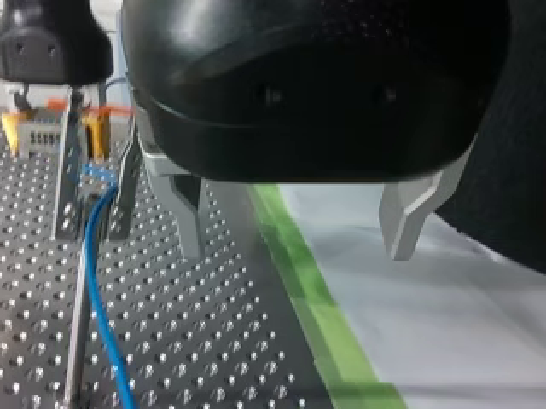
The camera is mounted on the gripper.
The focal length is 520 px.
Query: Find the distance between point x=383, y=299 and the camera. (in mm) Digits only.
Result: 453
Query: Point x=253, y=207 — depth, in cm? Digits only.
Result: 54.4
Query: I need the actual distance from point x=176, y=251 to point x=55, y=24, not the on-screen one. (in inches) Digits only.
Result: 7.7
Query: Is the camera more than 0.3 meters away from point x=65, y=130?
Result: nope
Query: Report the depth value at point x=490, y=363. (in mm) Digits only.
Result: 411
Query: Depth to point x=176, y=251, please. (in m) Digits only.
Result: 0.426
